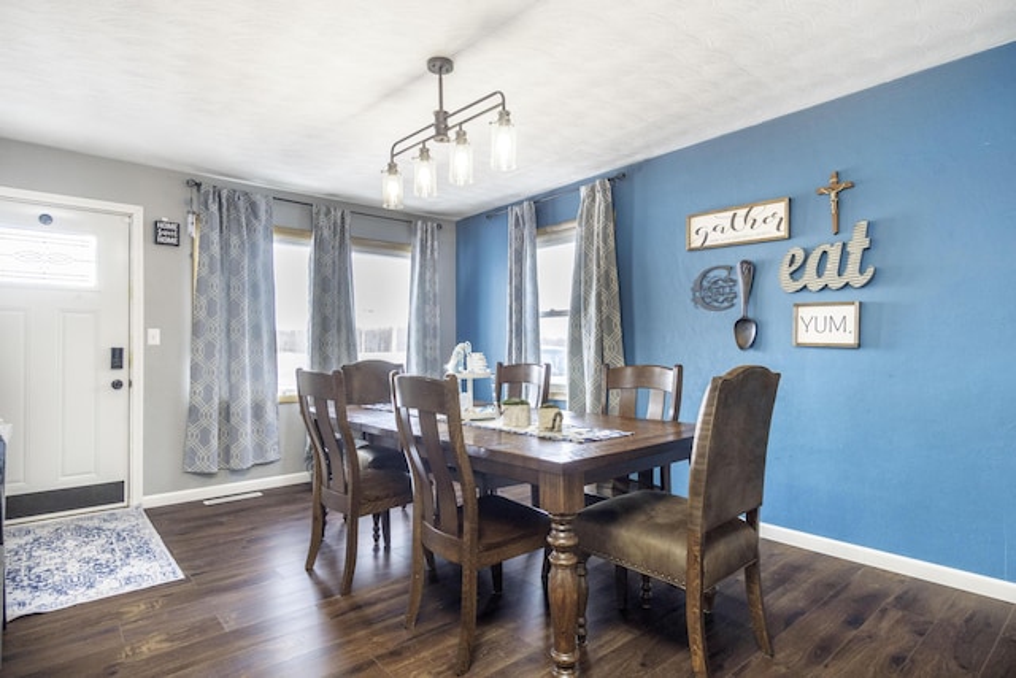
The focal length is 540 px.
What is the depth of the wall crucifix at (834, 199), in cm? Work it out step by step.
Edges: (851, 180), (833, 234)
Actual size ≈ 29.6 cm
Size in the image = √((851 − 833)² + (234 − 180)²) = 57 px
Depth = focal length × actual size ÷ size in the image = 540 × 29.6 ÷ 57 = 280.4 cm
